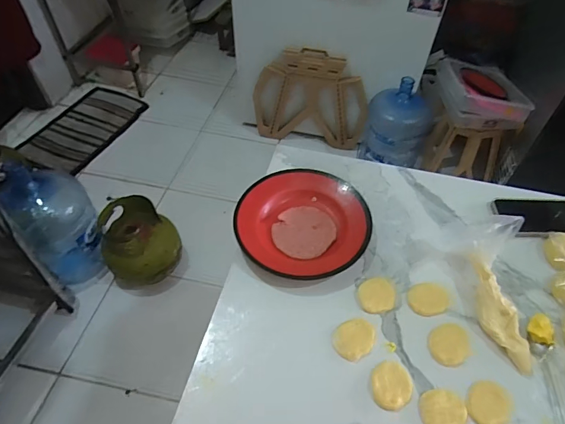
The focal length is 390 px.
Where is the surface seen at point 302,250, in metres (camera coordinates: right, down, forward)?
(0.032, 0.061, 0.616)

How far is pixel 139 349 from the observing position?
4.786 feet

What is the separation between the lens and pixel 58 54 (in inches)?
84.92

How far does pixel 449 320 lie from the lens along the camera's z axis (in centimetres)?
53.7

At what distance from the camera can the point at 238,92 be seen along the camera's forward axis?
1945mm

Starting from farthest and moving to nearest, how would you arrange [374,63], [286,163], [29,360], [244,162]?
[244,162], [374,63], [29,360], [286,163]

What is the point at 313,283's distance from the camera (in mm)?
580

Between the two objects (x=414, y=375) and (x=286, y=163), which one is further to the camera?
(x=286, y=163)

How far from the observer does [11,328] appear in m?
1.470

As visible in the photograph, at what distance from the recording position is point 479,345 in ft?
1.682

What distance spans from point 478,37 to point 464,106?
1.187 metres

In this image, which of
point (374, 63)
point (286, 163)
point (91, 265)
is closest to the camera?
point (286, 163)

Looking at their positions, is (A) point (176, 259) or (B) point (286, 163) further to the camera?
(A) point (176, 259)

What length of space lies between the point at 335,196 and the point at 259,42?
1346 mm

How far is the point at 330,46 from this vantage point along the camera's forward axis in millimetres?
1736

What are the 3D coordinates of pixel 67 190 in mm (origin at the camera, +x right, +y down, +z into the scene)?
(-699, -69, 1354)

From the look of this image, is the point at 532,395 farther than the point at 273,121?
No

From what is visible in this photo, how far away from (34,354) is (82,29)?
171.1cm

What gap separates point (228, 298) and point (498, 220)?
15.25 inches

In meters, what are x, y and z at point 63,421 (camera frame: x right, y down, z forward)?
(-0.659, 0.634, 1.254)

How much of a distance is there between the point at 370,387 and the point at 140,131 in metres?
1.867

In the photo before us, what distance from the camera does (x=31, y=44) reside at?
2031 mm

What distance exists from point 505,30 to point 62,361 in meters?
2.713
